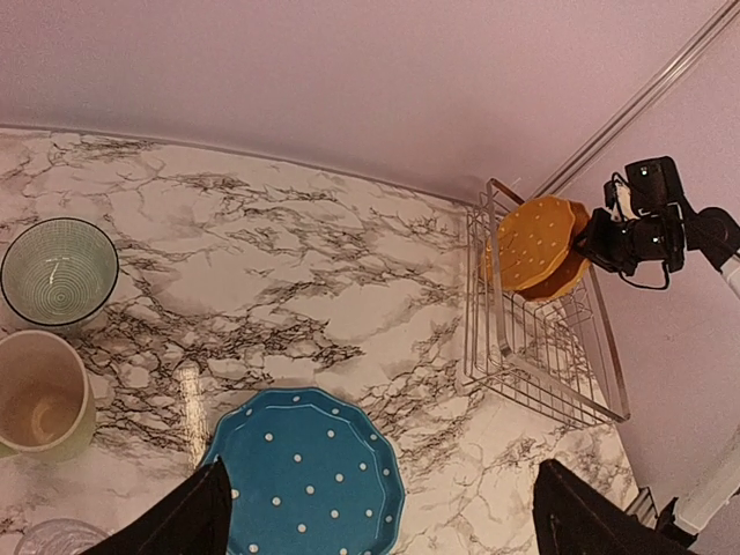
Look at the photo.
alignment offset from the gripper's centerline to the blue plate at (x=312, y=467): 6.2 centimetres left, 20.8 centimetres down
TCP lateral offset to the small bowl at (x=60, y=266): 31.1 centimetres left
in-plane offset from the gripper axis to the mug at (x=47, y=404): 28.0 centimetres left, 10.3 centimetres down
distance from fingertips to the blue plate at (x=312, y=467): 27.6 centimetres
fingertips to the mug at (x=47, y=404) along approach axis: 11.1 centimetres
